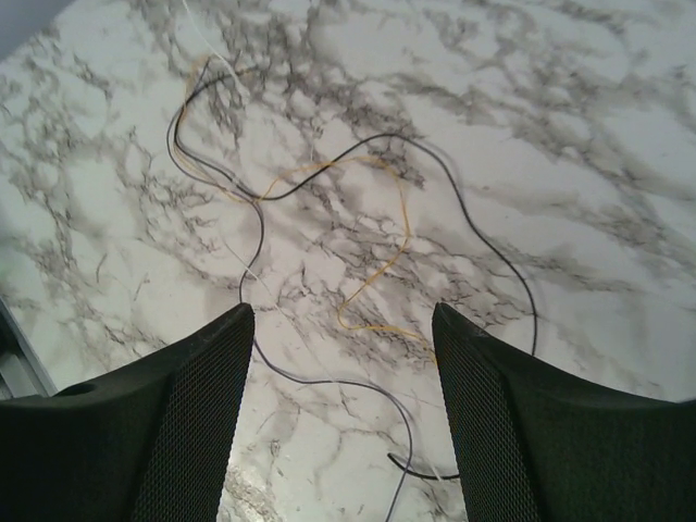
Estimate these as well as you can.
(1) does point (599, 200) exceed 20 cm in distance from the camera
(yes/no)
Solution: yes
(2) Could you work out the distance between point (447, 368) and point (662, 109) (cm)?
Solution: about 39.7 cm
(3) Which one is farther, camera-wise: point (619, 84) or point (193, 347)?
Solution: point (619, 84)
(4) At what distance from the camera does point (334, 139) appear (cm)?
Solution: about 43.2 cm
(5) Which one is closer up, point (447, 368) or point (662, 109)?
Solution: point (447, 368)
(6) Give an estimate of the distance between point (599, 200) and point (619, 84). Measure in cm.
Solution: about 12.4 cm
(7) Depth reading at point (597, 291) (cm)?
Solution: about 34.7 cm
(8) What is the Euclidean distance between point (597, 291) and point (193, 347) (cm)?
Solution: about 34.2 cm
